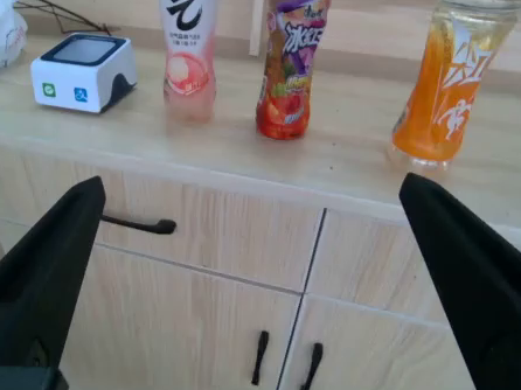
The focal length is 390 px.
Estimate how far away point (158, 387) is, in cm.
78.8
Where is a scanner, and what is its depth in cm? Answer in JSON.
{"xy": [83, 72], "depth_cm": 46.6}
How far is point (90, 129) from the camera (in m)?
0.473
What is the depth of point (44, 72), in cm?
47.9
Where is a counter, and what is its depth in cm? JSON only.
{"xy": [358, 157], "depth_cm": 43.8}
